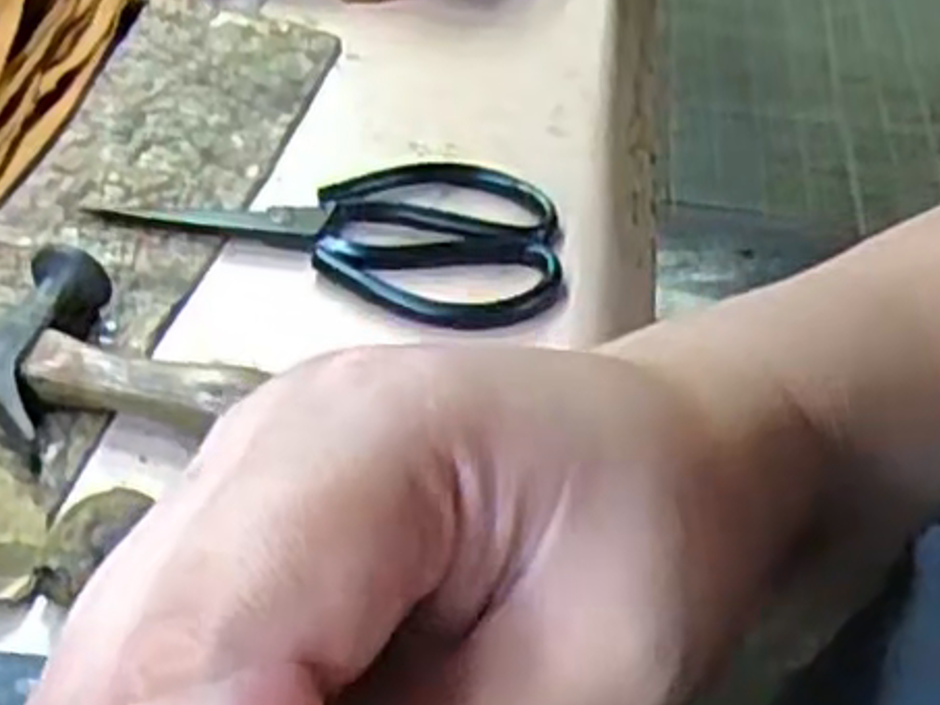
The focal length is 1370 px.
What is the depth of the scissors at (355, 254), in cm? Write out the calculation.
Edges: (92, 215), (557, 215)
Real size across the view ≈ 20.6 cm
Size in pixels = 557 - 92 = 465 px
Depth = focal length · real size / size in pixels = 1370 · 20.6 / 465 = 60.7 cm
